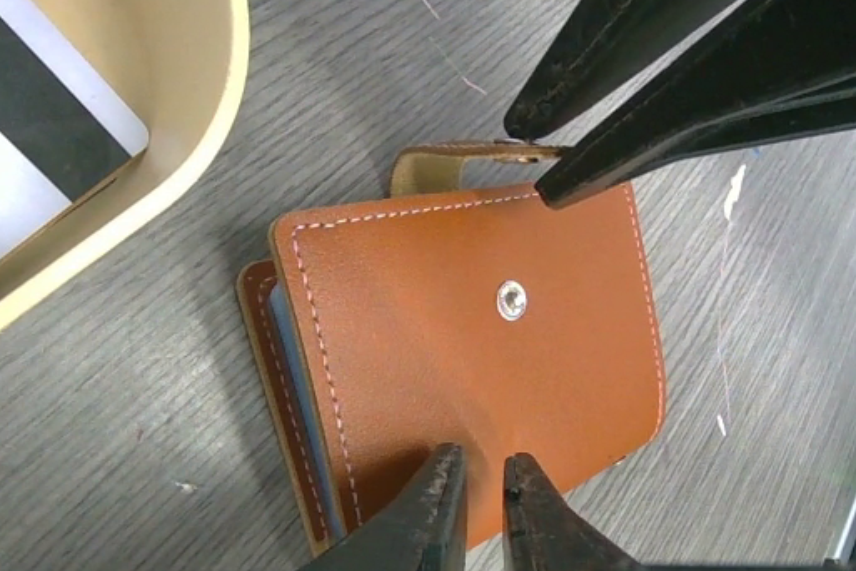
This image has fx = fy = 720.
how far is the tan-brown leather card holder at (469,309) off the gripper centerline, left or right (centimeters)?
Left 0.2 cm.
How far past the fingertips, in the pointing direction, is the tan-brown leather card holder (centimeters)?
2.7 cm.
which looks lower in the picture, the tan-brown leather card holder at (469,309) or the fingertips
The fingertips.
